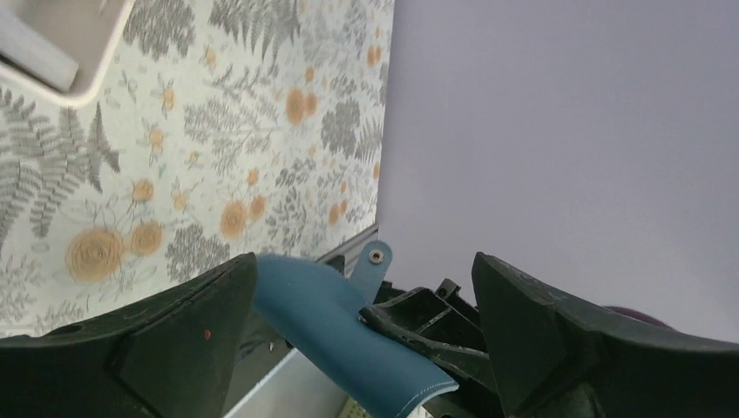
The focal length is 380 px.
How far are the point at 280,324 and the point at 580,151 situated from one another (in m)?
0.720

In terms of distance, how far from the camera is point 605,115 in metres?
0.690

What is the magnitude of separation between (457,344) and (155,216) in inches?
10.12

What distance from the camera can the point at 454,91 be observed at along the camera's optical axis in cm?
78.0

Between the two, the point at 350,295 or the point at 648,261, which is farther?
the point at 648,261

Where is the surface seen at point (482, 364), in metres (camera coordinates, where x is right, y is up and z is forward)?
(0.062, -0.084, 0.208)

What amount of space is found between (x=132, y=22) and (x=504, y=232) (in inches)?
28.36

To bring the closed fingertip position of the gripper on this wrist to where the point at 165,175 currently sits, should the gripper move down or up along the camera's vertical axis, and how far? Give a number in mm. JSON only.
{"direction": "up", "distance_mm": 50}

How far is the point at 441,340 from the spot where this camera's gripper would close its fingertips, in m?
0.108

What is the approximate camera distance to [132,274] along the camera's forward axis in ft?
0.974

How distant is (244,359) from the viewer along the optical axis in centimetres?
45.2

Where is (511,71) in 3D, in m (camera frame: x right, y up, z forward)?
(0.275, 0.278, 0.734)

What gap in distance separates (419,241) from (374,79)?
1.215 feet

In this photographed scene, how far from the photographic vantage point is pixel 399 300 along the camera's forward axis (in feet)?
0.754

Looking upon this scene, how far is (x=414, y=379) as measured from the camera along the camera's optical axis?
0.156m

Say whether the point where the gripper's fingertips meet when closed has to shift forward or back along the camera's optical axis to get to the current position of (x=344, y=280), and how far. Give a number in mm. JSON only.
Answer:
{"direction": "forward", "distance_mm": 73}

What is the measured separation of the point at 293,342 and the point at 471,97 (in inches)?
27.93

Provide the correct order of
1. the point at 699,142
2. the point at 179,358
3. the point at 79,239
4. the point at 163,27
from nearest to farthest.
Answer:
the point at 179,358 → the point at 79,239 → the point at 163,27 → the point at 699,142

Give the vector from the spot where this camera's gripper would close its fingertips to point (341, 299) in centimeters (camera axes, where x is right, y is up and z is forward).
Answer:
(-1.4, -2.7, 4.9)

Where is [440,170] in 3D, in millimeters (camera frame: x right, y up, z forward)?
(151, 93, 820)

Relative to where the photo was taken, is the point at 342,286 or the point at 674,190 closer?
the point at 342,286

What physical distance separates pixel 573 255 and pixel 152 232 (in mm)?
741

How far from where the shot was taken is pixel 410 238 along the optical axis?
0.874m

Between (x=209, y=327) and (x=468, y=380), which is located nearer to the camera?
(x=209, y=327)

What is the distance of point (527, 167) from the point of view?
0.755 metres

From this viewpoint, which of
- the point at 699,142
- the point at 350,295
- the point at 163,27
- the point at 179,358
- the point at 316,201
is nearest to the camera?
the point at 179,358

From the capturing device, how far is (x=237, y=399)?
1.485 feet
